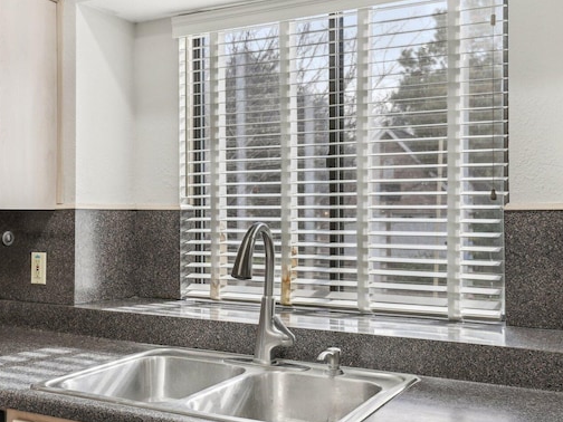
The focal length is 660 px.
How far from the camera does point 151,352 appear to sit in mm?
2029

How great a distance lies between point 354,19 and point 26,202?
130cm

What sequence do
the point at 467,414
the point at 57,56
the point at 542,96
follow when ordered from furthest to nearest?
the point at 57,56 → the point at 542,96 → the point at 467,414

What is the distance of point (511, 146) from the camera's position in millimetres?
1952

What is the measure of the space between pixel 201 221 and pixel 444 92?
1033 mm

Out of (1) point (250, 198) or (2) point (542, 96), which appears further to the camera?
(1) point (250, 198)

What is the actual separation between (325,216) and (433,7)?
780 mm

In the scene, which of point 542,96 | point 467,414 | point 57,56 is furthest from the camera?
point 57,56

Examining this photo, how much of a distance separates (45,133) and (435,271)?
1.43m

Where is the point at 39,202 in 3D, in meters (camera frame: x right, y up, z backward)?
(-0.86, 0.03, -2.31)

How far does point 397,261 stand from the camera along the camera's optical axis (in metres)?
2.13

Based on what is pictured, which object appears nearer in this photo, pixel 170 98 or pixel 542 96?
pixel 542 96

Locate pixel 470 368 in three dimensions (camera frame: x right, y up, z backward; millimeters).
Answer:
(484, -404, -1706)

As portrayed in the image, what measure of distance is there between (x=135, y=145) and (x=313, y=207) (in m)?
0.81

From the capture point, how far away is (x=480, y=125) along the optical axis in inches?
80.3

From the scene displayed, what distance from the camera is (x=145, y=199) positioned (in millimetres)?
2587

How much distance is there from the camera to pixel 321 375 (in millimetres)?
1782

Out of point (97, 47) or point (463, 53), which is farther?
point (97, 47)

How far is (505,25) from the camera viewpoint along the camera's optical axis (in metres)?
2.00

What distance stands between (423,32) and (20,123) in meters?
1.38

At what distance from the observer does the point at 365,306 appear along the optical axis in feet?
7.17

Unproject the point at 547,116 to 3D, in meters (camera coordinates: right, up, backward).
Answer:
(0.76, 0.27, -1.91)

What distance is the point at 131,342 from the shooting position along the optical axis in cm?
219
